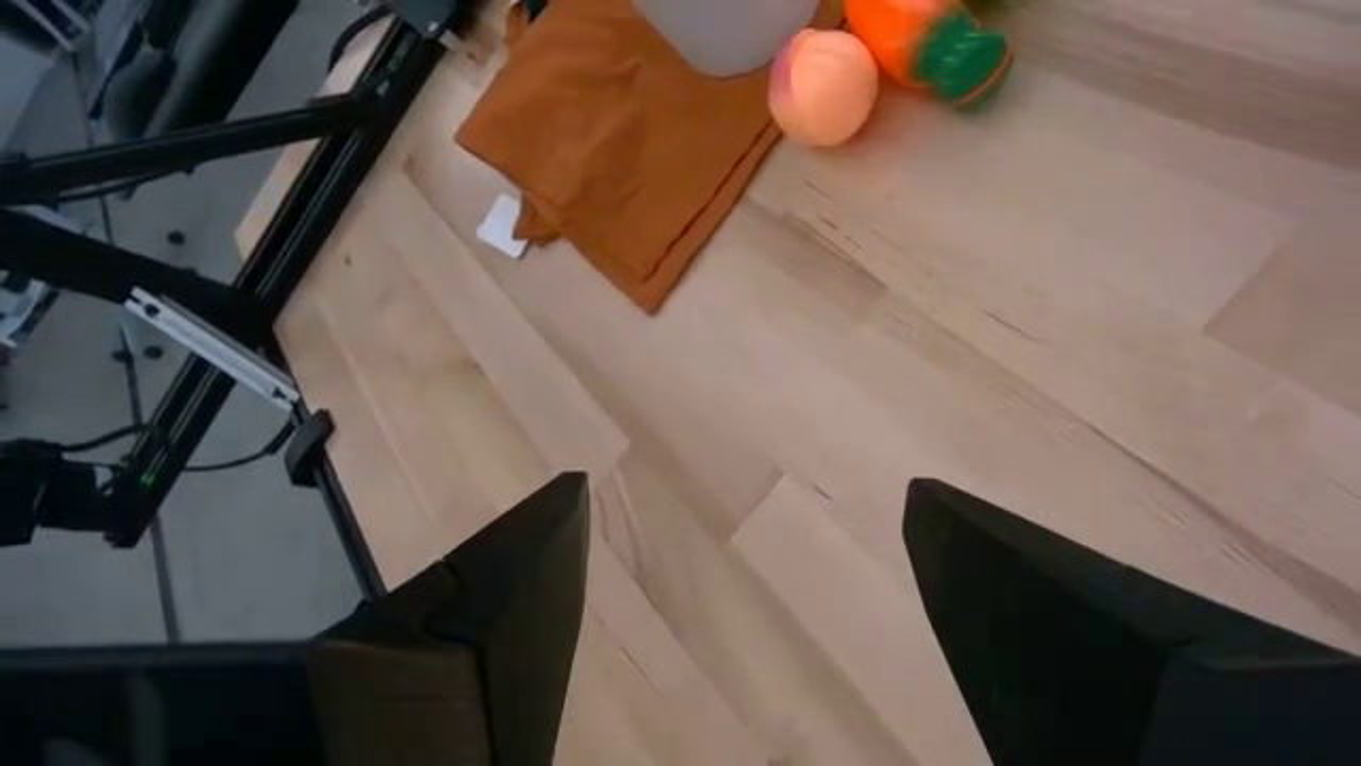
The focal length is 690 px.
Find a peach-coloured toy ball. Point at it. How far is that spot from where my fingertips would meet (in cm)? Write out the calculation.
Where the fingertips would meet: at (741, 505), depth ~ 10.9 cm
Peach-coloured toy ball: at (824, 75), depth ~ 30.5 cm
Ahead = object depth - fingertip depth = 30.5 - 10.9 = 19.6 cm
Right of the fingertips ~ 5.6 cm
Down from the fingertips ~ -15.8 cm
Straight-line distance = sqrt(ahead**2 + right**2 + down**2) = sqrt(19.6**2 + 5.6**2 + (-15.8)**2) = 25.8 cm
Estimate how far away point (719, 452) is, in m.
0.336
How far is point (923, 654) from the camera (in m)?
0.262
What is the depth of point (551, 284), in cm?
43.5
